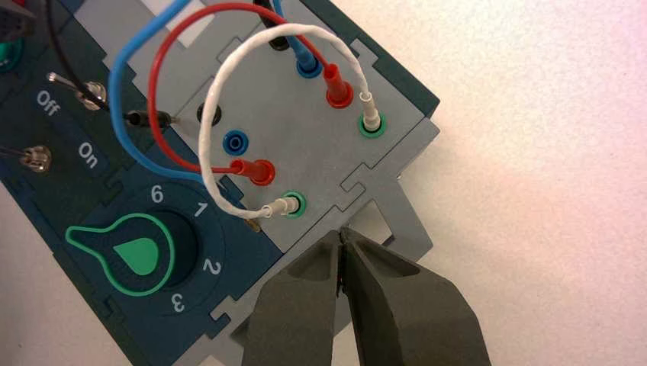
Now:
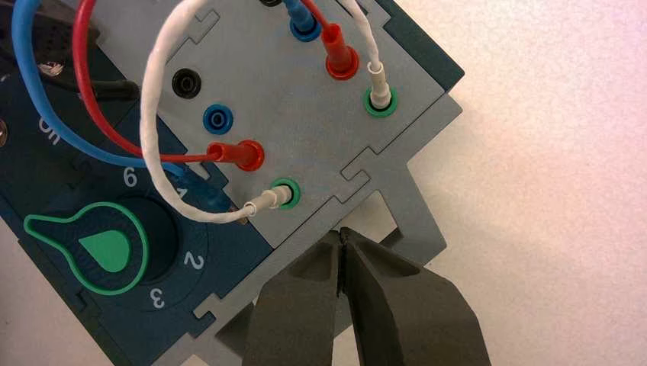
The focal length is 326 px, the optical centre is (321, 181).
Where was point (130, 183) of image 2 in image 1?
[157, 199]
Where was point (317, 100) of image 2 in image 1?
[319, 125]
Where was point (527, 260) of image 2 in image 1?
[513, 268]
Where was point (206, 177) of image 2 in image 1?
[226, 190]
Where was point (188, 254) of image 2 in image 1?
[207, 261]
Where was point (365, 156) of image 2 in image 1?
[360, 171]
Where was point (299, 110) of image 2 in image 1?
[304, 133]
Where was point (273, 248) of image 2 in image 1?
[283, 253]
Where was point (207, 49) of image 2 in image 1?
[227, 85]
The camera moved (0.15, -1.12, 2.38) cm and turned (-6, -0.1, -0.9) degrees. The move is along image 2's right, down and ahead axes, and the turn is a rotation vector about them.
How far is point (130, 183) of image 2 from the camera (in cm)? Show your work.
Same point in image 1: (157, 199)
Lens distortion: small
Corrected for the turn = (157, 199) rotated by (6, 0.1, 0.9) degrees = (158, 162)
Shift in x = 158 - 130 = 28 px
Pixels from centre = 158 - 321 = -163 px
Depth = (focal length * move right - pixels from centre * move ahead) / shift = (326 * 0.15 - (-163) * 2.38) / 28 = (48.9 - (-387.94)) / 28 = 436.84 / 28 = 15.6 cm
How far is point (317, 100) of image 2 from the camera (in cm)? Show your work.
Same point in image 1: (319, 125)
Lens distortion: small
Corrected for the turn = (319, 125) rotated by (6, 0.1, 0.9) degrees = (321, 89)
Shift in y = 89 - 100 = -11 px
Pixels from centre = 89 - 181 = -92 px
Depth = (focal length * move down - pixels from centre * move ahead) / shift = (326 * (-1.12) - (-92) * 2.38) / (-11) = (-365.12 - (-218.96)) / (-11) = -146.16 / (-11) = 13.3 cm
